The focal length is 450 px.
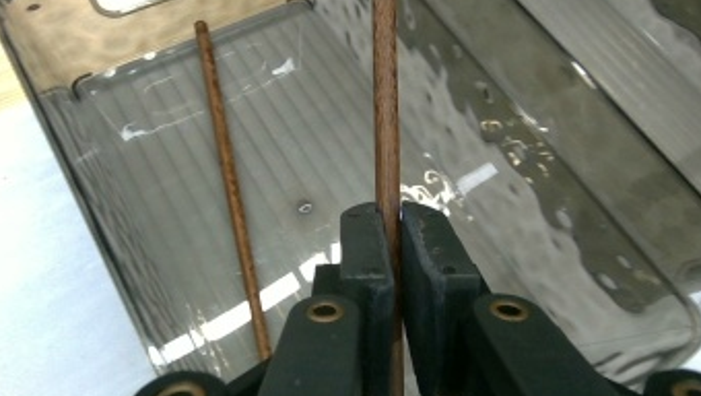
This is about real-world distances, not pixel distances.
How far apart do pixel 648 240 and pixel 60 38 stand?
11.45 inches

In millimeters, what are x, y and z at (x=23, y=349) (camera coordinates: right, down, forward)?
(-140, 65, 189)

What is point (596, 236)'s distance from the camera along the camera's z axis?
166mm

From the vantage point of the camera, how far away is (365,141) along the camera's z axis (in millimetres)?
246

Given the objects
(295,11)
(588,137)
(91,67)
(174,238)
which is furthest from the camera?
(295,11)

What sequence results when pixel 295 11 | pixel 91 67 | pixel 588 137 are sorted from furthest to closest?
1. pixel 295 11
2. pixel 91 67
3. pixel 588 137

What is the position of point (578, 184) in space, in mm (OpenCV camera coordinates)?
(84, -5, 164)

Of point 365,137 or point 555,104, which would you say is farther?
point 365,137

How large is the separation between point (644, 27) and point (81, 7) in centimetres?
34.2

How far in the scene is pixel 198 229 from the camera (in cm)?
21.7

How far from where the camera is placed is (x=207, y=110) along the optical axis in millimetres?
245

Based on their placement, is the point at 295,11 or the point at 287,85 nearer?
the point at 287,85

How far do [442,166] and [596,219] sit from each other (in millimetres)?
89

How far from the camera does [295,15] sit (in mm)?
278

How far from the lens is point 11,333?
7.54 inches

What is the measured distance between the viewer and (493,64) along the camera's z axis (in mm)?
222

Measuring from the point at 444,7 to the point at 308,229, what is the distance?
0.430 feet

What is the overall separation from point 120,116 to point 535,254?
0.22 meters

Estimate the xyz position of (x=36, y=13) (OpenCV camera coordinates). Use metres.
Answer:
(-0.145, -0.085, 0.207)

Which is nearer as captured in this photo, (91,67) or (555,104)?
(555,104)

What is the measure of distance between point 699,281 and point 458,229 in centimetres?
10.1

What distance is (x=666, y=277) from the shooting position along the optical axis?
150mm

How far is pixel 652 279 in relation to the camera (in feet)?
0.50
